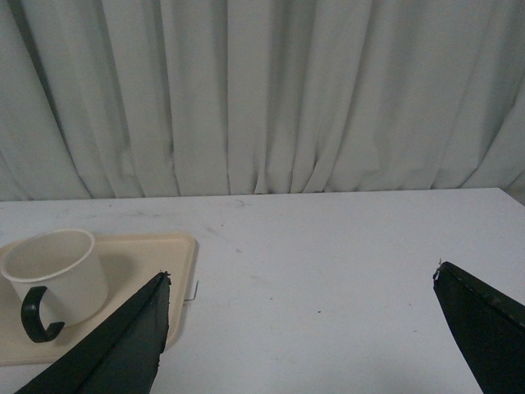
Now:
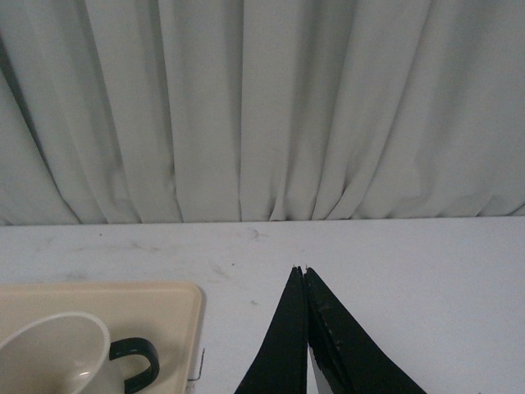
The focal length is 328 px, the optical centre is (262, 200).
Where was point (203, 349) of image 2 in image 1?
[197, 281]
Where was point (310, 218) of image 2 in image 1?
[289, 192]
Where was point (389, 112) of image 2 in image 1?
[346, 97]
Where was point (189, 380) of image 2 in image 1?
[185, 300]
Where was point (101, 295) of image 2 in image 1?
[113, 247]
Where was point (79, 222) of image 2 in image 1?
[91, 197]
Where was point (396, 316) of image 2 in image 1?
[353, 258]
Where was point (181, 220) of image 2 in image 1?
[179, 194]
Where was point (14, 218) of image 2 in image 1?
[36, 193]
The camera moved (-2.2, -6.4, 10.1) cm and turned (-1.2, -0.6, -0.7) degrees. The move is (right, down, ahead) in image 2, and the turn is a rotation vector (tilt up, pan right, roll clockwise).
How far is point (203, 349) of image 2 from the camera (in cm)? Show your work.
Same point in image 1: (197, 281)
Lens distortion: small
Corrected for the turn = (197, 281) rotated by (1.2, 0.6, 0.7) degrees = (200, 273)
Shift in y = 273 - 349 = -76 px
Pixels from centre = 273 - 200 = 73 px
Depth = (focal length · move down - pixels from centre · move ahead) / shift = (328 · (-6.4) - 73 · 10.1) / (-76) = (-2099.2 - 737.3) / (-76) = -2836.5 / (-76) = 37.3 cm
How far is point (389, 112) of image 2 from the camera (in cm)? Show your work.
Same point in image 1: (346, 97)
Lens distortion: small
Corrected for the turn = (346, 97) rotated by (1.2, 0.6, 0.7) degrees = (352, 90)
Shift in x = 352 - 389 = -37 px
Pixels from centre = 352 - 262 = 90 px
Depth = (focal length · move right - pixels from centre · move ahead) / shift = (328 · (-2.2) - 90 · 10.1) / (-37) = (-721.6 - 909) / (-37) = -1630.6 / (-37) = 44.1 cm
